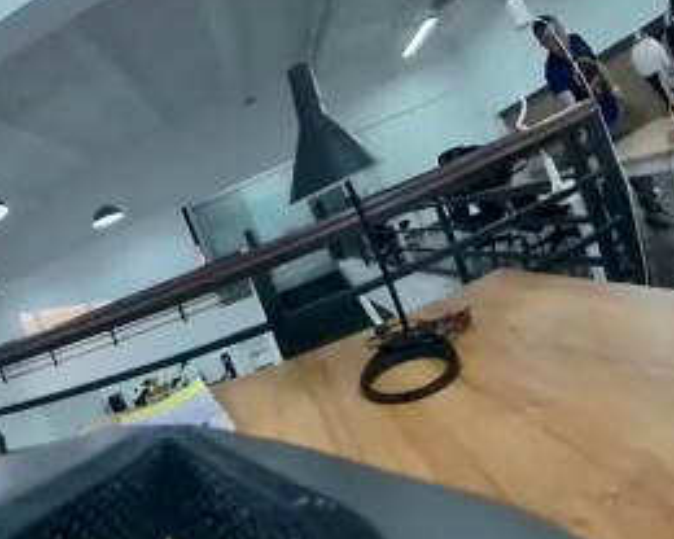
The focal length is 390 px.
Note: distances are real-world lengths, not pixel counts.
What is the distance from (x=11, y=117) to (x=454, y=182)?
15.094ft

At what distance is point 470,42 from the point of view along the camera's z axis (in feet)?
22.479

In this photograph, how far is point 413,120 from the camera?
276.52 inches

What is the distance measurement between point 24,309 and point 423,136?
789.7 centimetres

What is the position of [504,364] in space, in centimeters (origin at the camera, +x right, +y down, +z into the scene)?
(22.6, 12.4, 55.4)

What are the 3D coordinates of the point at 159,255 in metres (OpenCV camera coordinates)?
(-2.960, -0.214, 6.216)

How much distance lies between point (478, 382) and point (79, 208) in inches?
274.59

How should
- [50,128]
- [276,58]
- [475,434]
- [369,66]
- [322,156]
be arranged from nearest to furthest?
1. [475,434]
2. [322,156]
3. [50,128]
4. [276,58]
5. [369,66]

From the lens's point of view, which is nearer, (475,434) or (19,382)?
(475,434)

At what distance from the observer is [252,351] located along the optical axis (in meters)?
5.711

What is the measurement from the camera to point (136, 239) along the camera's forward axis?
6.076 m

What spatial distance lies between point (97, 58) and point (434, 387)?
4412mm

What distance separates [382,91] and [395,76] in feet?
1.286

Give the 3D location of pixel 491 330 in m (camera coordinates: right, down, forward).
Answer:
(0.249, 0.097, 0.671)

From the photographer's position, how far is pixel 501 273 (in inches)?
36.64

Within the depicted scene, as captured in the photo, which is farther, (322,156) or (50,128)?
(50,128)

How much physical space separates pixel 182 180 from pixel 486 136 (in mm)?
5433

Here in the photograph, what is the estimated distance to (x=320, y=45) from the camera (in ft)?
17.952

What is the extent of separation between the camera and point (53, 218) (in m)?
5.577

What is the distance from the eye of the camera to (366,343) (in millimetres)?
790

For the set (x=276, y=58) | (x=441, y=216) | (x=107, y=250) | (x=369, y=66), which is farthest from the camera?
(x=369, y=66)

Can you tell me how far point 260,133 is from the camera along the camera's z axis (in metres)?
6.580
